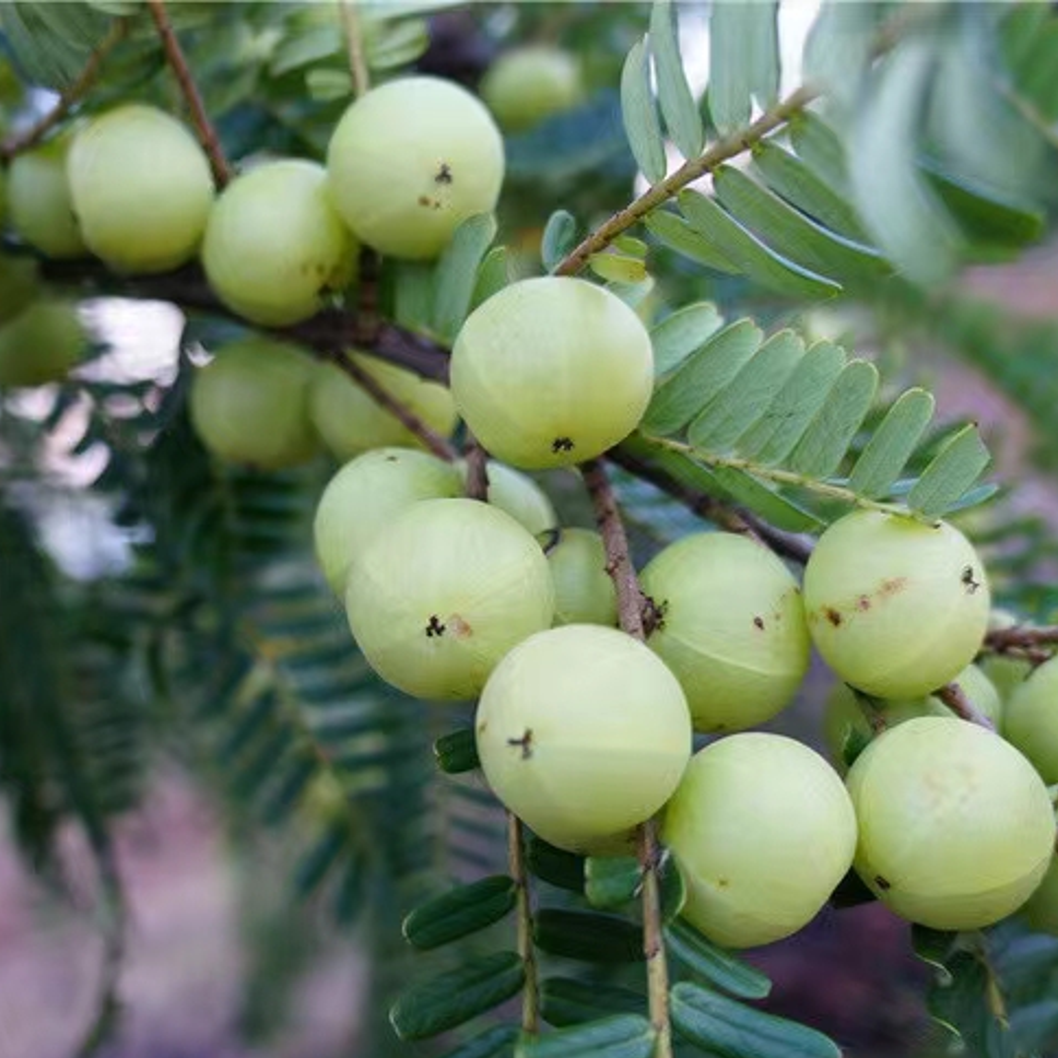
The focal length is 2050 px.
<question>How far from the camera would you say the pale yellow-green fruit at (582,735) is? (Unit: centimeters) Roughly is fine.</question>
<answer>22</answer>
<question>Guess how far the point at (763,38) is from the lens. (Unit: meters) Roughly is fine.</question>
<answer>0.23</answer>
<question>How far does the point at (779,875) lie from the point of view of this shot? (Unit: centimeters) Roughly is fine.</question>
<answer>22</answer>
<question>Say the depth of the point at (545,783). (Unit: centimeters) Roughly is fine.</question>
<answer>22</answer>
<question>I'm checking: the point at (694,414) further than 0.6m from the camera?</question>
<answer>No</answer>
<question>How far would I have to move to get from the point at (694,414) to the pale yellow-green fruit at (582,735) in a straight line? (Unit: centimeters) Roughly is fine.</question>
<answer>6</answer>
